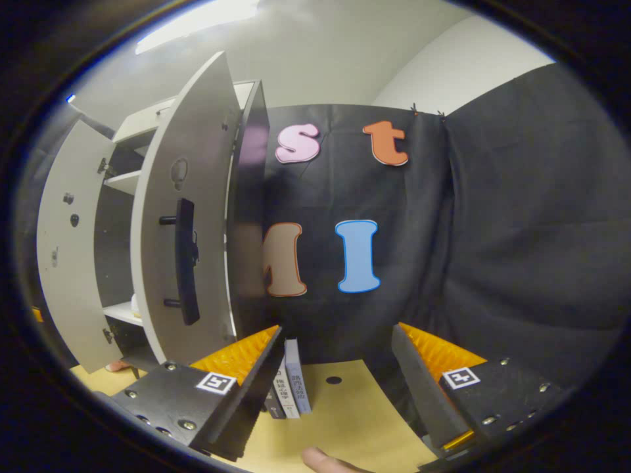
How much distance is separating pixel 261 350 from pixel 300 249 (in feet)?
2.312

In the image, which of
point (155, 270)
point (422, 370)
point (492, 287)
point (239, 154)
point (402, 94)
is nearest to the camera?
point (422, 370)

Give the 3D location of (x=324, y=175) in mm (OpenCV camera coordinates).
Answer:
(33, -289, 837)

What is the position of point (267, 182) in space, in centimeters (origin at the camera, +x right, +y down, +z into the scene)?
(-20.2, -25.6, 83.8)

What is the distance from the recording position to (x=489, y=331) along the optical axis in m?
0.496

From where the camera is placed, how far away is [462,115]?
69.8cm

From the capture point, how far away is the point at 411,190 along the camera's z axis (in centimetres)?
81.9

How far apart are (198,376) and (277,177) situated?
86.0cm

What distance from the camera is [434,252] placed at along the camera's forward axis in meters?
0.804

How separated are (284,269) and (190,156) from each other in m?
0.621

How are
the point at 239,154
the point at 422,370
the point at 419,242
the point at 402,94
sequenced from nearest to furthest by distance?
the point at 422,370 < the point at 239,154 < the point at 419,242 < the point at 402,94

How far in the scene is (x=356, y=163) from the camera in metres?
0.838

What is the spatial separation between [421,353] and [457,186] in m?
0.969

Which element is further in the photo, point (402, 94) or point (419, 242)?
point (402, 94)

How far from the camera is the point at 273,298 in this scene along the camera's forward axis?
798 millimetres

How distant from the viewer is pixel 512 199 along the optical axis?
19.18 inches

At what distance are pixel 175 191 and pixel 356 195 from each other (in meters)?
0.706

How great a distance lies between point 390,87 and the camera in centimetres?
156.6

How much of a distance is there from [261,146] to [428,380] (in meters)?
0.765

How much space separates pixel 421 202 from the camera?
800 mm

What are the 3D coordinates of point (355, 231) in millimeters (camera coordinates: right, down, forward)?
(157, -22, 808)

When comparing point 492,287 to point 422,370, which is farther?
point 492,287

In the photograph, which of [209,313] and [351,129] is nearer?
[209,313]
